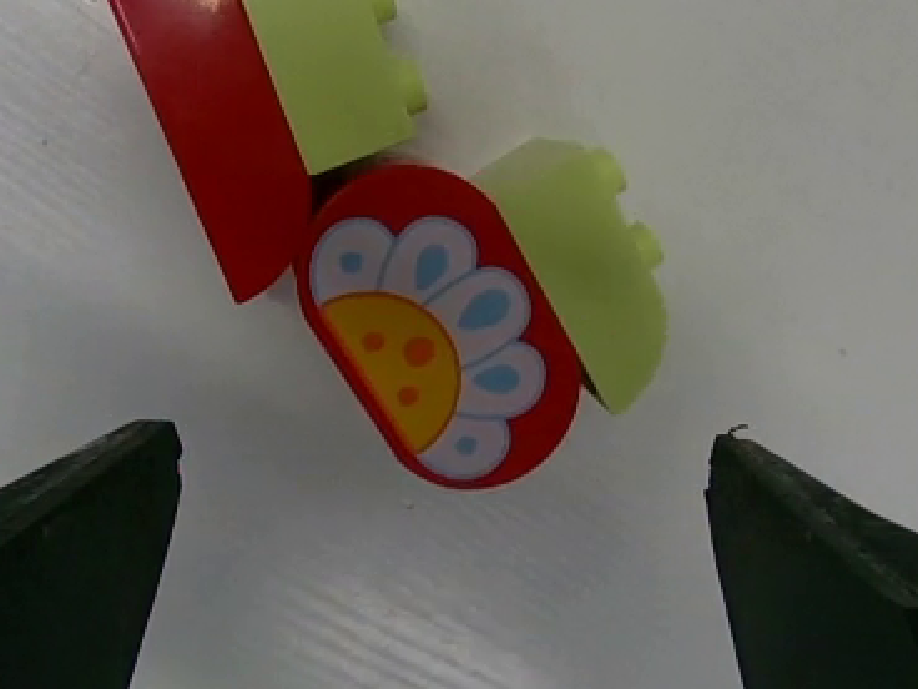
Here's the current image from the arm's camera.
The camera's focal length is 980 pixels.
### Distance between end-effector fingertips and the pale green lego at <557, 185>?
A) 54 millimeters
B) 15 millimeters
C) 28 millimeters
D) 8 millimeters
A

